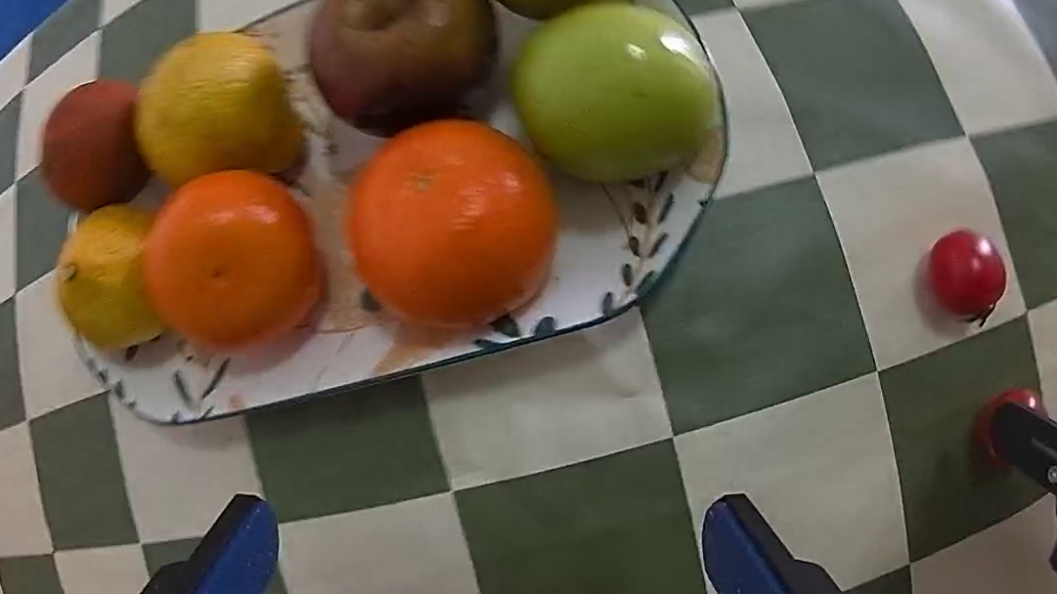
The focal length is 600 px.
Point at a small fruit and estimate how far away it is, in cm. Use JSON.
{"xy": [451, 214], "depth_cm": 15.6}
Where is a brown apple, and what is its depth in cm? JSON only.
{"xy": [402, 37], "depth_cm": 16.1}
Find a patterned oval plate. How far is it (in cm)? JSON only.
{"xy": [619, 236], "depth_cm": 19.0}
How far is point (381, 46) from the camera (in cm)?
16.2
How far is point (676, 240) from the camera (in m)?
0.171
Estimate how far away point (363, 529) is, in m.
0.213
